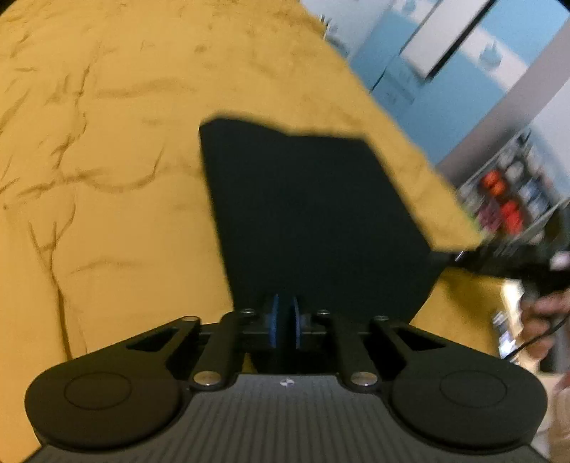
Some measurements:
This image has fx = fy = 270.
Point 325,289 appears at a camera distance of 18 centimeters.
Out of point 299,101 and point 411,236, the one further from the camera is point 299,101.
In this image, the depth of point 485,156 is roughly 122 centimeters.
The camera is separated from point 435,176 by 43 centimeters.
